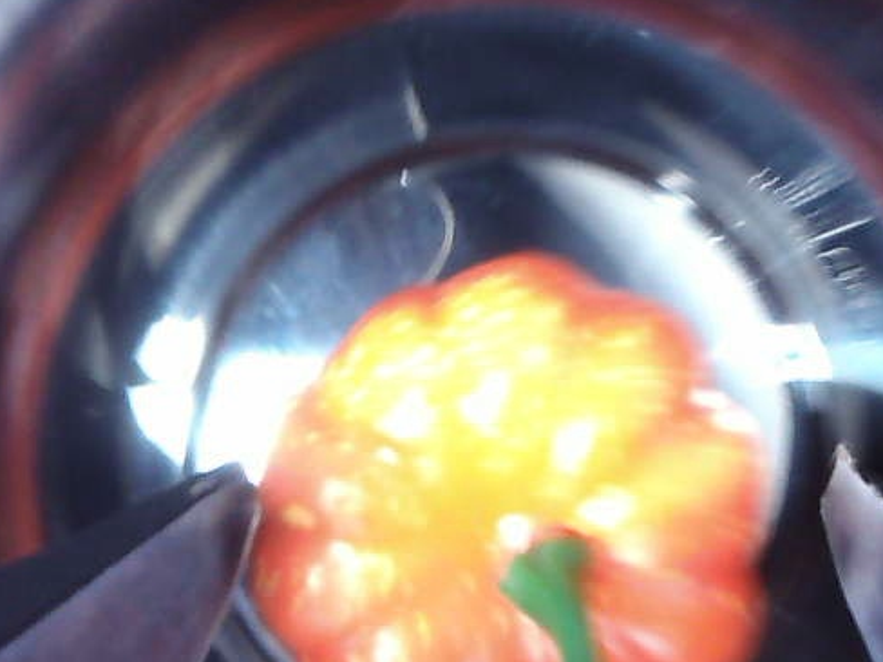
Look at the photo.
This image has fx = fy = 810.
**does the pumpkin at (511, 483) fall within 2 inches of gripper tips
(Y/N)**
Y

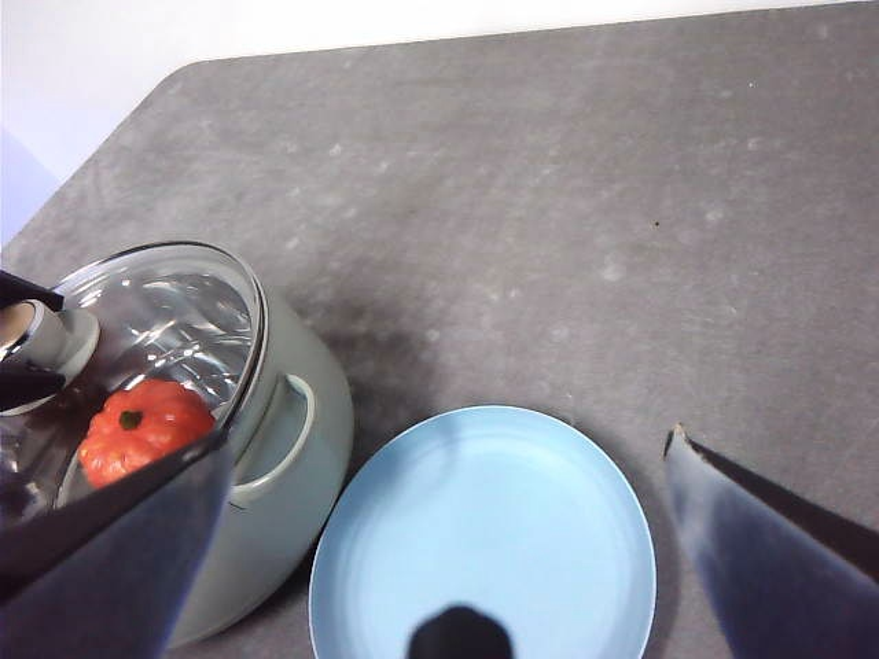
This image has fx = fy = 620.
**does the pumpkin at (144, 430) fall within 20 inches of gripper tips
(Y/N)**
Y

